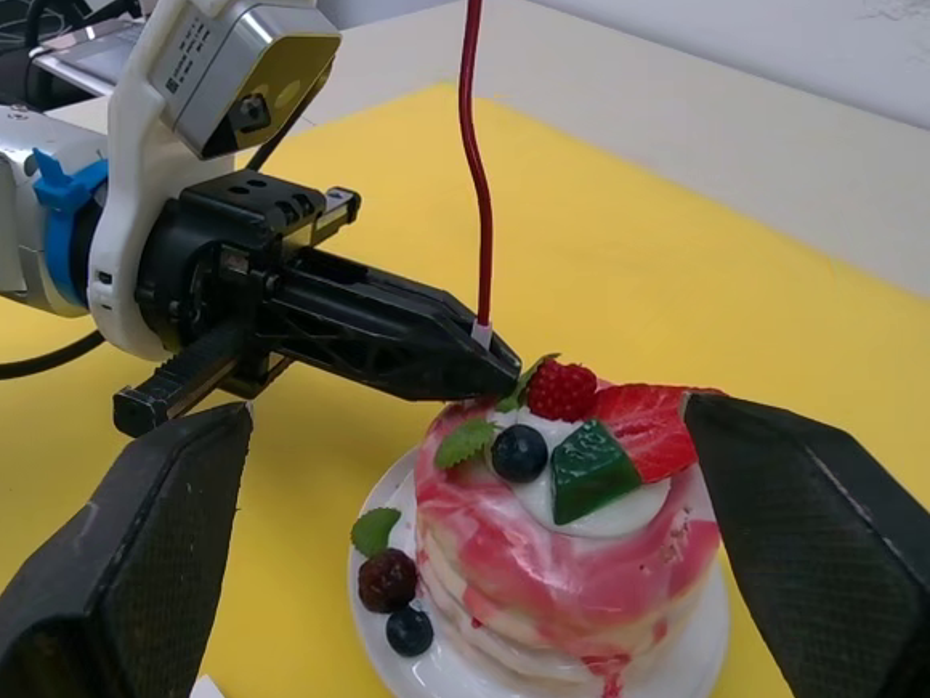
[request] Which of the cake and the plate is at the greater distance from the camera?
[reply] plate
[request] how wide is the cake, more than 10 centimetres?
[reply] No.
